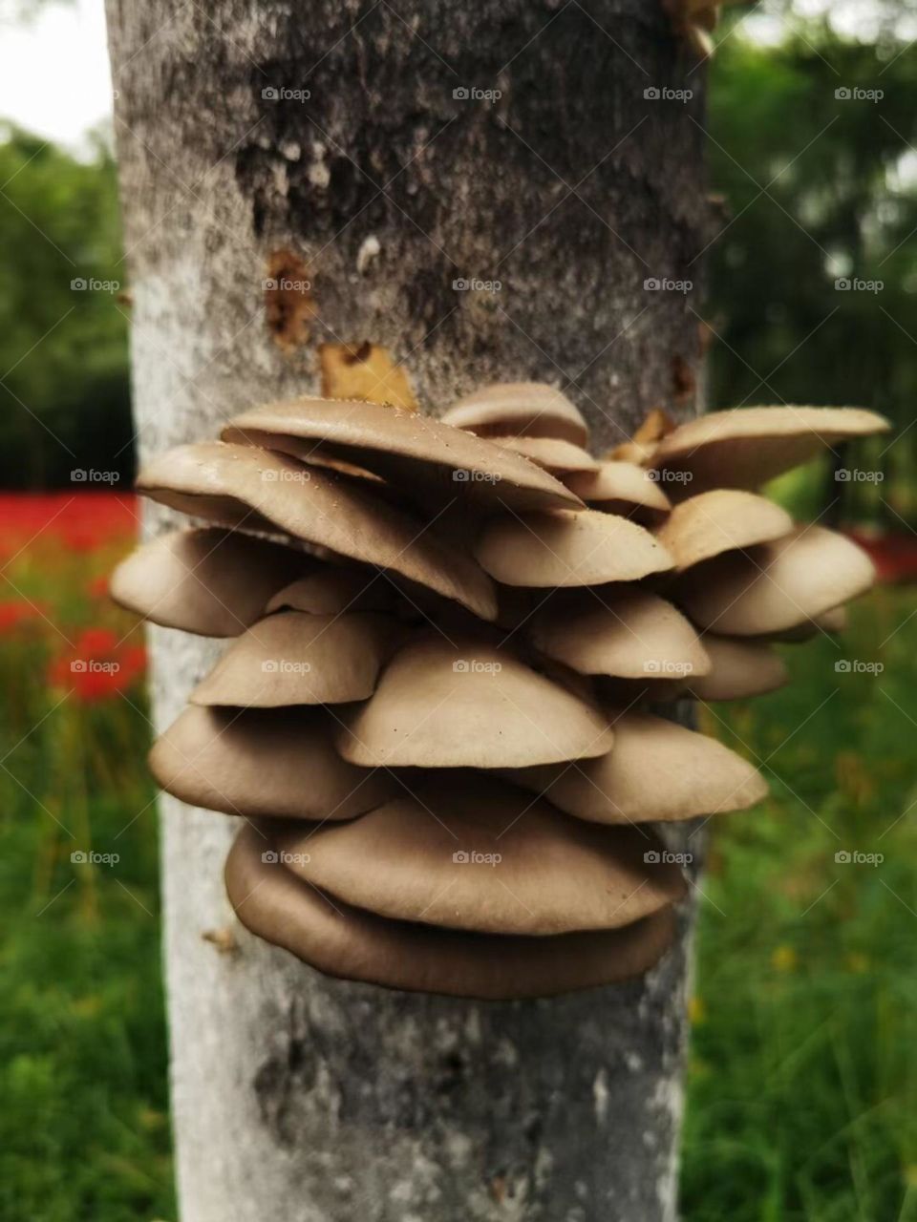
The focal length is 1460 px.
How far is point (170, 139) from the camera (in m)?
0.417
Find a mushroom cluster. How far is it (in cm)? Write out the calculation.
Pixel: (479, 670)
Endpoints: (173, 792), (882, 426)
Span in the image = √((882 - 173)² + (792 - 426)²) = 798 px
Real span ≈ 21.3 cm
Depth = focal length · real span / span in the image = 1460 · 21.3 / 798 = 39.0 cm
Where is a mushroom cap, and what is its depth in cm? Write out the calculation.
Pixel: (428, 943)
Endpoints: (234, 907), (645, 969)
Span in the image = √((645 - 234)² + (969 - 907)²) = 416 px
Real span ≈ 10.8 cm
Depth = focal length · real span / span in the image = 1460 · 10.8 / 416 = 37.9 cm
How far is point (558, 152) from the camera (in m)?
0.408
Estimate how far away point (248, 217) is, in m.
0.403
